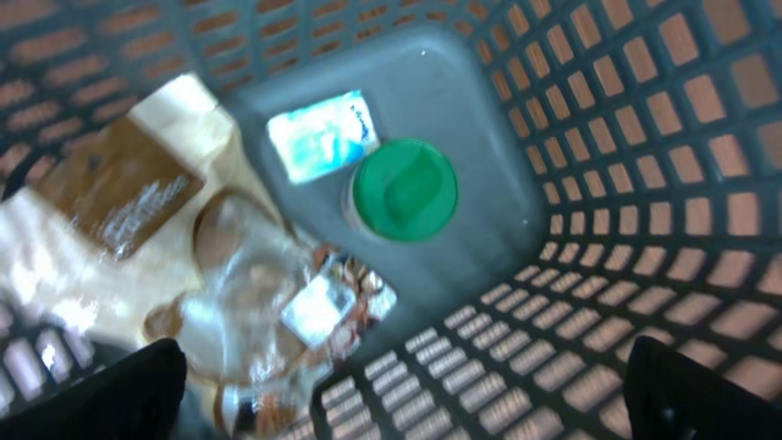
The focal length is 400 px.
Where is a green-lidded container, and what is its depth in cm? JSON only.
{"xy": [403, 191], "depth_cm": 24.7}
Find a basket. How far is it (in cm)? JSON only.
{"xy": [633, 83], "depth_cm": 23.9}
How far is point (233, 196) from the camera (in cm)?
26.1
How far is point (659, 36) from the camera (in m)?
0.215
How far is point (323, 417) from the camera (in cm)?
26.2
